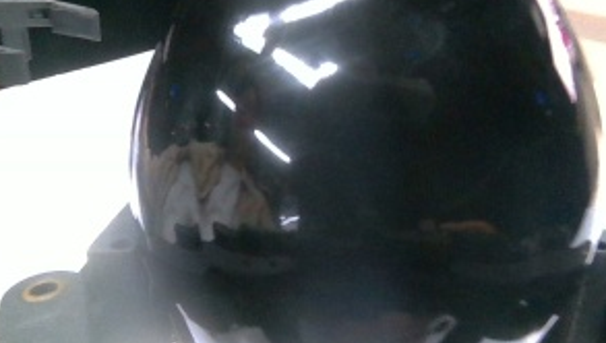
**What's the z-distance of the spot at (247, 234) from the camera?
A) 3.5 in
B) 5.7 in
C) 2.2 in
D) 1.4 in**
C) 2.2 in

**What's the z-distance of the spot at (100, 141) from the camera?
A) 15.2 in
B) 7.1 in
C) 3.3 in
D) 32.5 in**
A) 15.2 in

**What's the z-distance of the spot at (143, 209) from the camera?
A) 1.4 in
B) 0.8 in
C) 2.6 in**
C) 2.6 in

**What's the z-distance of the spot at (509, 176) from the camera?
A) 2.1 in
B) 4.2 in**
A) 2.1 in

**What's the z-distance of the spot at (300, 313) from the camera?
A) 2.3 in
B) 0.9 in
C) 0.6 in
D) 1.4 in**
A) 2.3 in

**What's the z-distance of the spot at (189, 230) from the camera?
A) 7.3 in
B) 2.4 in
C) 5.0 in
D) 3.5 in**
B) 2.4 in

